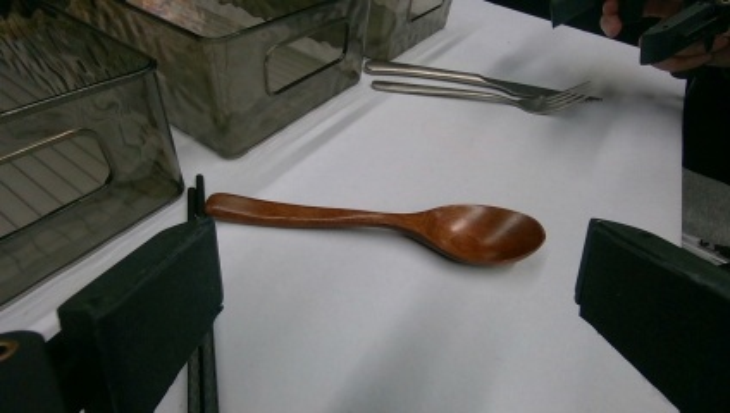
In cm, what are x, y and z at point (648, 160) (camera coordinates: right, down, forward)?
(23.0, -3.7, 30.1)

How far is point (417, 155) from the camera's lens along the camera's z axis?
0.266 meters

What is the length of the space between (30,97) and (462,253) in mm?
300

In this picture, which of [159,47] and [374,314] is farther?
[159,47]

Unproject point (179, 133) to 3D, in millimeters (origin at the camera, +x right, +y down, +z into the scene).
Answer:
(-124, -49, 248)

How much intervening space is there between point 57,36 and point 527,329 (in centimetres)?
29.0

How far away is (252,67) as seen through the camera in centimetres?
21.0

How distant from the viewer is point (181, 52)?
19.8 centimetres

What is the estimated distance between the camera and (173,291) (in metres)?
0.070

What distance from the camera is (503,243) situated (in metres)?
0.206

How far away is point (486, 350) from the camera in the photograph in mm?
175

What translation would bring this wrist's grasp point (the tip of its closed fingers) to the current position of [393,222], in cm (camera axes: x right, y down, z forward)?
(0.6, 0.1, 9.2)

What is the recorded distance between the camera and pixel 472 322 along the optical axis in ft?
0.603

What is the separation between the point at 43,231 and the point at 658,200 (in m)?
0.365

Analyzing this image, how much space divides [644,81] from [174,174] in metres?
0.469

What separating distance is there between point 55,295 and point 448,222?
0.633 feet

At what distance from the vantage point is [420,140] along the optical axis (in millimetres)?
279

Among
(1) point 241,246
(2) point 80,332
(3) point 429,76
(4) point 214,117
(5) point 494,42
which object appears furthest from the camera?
(5) point 494,42

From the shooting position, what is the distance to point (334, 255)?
199 mm

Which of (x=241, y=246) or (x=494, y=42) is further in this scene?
(x=494, y=42)

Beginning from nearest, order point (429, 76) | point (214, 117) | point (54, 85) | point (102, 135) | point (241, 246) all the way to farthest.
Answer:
point (102, 135) → point (241, 246) → point (214, 117) → point (54, 85) → point (429, 76)

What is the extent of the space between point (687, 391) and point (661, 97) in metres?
0.430

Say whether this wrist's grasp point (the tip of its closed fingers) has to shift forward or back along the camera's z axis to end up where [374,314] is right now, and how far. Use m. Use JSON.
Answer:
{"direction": "forward", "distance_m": 0.067}

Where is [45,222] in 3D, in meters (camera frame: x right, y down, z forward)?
(-0.132, 0.007, 0.153)

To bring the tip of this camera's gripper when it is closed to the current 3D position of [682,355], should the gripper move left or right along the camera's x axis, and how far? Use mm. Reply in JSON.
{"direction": "right", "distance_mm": 45}

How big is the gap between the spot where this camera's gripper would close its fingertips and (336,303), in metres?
0.081

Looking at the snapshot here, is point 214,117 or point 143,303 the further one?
point 214,117
